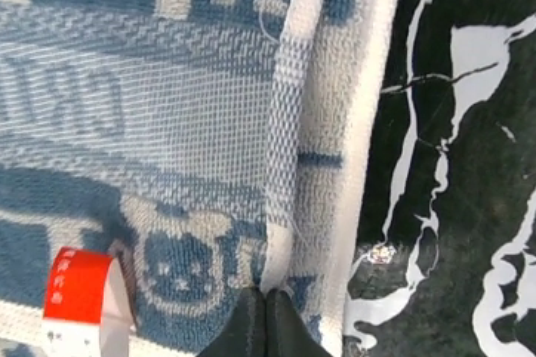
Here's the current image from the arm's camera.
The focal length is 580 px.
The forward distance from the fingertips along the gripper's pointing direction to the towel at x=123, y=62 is 1.7 inches.
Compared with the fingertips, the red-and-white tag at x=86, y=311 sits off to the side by 1.8 inches to the left.
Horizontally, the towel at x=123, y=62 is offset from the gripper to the left.
